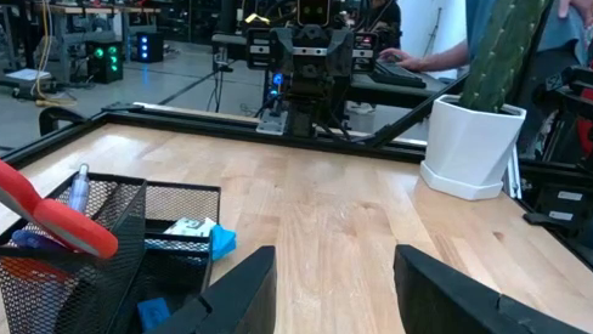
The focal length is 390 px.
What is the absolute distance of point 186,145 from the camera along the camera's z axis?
678mm

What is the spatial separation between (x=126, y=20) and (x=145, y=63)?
1.898ft

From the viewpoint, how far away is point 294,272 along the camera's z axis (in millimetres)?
378

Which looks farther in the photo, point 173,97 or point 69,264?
point 173,97

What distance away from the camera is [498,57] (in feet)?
1.86

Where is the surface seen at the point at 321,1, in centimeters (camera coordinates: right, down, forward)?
(3.4, -22.6, 55.1)

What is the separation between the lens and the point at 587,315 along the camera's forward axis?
1.210 ft

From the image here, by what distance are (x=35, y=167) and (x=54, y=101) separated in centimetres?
393.5

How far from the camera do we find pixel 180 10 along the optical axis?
530.3 centimetres

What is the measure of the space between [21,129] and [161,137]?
10.094 feet

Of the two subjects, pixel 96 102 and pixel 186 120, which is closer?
pixel 186 120

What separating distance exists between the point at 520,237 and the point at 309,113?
407mm

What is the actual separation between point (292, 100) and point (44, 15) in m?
4.29

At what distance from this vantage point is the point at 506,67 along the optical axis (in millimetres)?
571

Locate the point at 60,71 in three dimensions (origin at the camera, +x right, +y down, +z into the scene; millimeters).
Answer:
(-2617, -1059, 4379)

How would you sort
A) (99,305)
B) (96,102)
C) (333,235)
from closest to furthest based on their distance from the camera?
(99,305)
(333,235)
(96,102)

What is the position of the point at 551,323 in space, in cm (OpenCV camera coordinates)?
(4.1, 2.5, 6.1)

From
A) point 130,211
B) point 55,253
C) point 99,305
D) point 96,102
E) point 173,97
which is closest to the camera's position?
point 55,253

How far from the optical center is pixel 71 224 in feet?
0.55

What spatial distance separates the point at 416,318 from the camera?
8.7cm

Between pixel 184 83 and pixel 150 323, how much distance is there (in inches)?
204.61

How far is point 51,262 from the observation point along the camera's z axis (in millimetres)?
184

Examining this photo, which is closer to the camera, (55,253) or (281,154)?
(55,253)
